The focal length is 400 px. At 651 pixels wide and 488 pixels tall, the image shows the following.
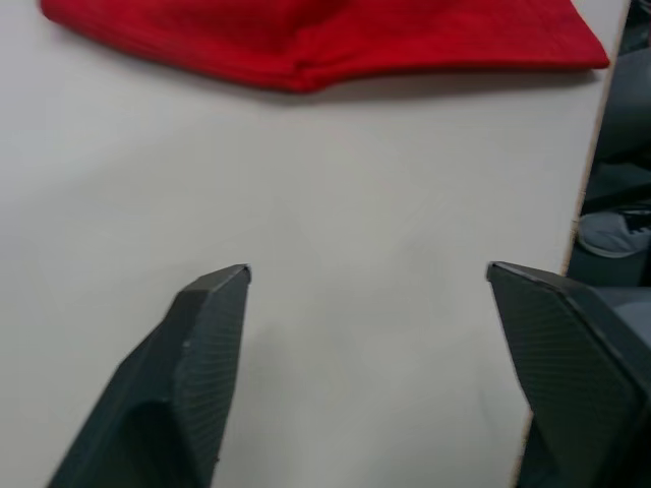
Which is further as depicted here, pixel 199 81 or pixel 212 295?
pixel 199 81

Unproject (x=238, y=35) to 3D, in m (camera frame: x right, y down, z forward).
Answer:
(-0.039, -0.093, 0.179)

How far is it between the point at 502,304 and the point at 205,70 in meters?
0.153

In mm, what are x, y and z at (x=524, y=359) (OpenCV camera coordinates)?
(43, 25, 85)

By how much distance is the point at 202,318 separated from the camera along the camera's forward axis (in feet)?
0.226

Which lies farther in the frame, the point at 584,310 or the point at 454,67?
the point at 454,67

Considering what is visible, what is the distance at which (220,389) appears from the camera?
7.4cm

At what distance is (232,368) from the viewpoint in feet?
0.272

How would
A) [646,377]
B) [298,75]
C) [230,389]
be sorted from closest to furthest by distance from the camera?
[646,377]
[230,389]
[298,75]

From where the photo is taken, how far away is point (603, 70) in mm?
202

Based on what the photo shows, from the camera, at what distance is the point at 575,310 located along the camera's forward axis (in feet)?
0.221

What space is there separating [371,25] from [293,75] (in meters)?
0.049

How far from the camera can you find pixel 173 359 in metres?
0.061

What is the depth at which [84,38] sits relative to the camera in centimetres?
18.4

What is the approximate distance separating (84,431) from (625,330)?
84 millimetres

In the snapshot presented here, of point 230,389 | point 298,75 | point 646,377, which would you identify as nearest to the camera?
point 646,377

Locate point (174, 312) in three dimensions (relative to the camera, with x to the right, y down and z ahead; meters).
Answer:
(-0.026, 0.012, 0.070)

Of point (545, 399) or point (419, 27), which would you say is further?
point (419, 27)

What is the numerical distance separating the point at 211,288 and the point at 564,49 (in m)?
0.215

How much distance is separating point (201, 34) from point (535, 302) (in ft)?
0.577

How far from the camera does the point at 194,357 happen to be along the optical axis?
6.4cm

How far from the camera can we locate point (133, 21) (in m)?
0.178
